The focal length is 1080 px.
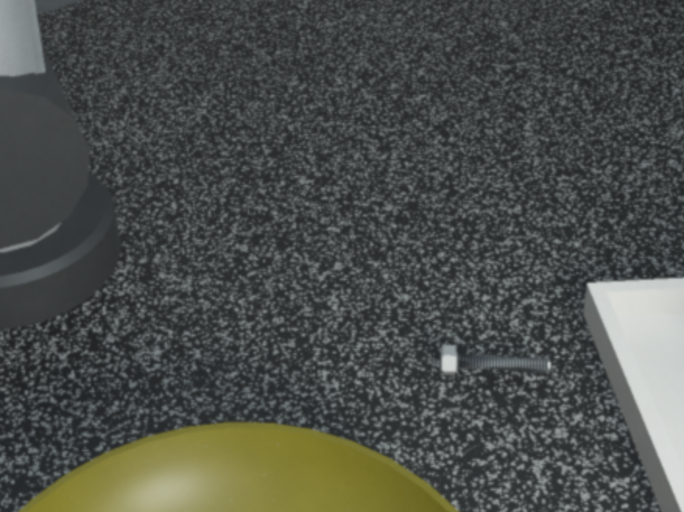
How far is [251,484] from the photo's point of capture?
43.6 cm

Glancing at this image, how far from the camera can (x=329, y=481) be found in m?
0.43

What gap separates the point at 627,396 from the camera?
49.3 cm

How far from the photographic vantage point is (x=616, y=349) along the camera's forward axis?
0.51m

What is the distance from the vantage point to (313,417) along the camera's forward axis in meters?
0.50

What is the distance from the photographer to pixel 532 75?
748 millimetres

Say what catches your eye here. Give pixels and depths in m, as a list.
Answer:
- bolt (490, 361): 0.517 m

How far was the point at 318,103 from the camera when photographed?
0.72 metres
